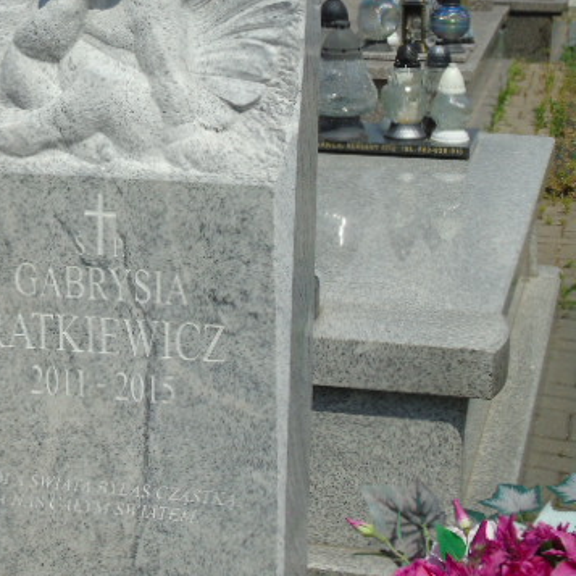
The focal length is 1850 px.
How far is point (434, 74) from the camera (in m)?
5.247
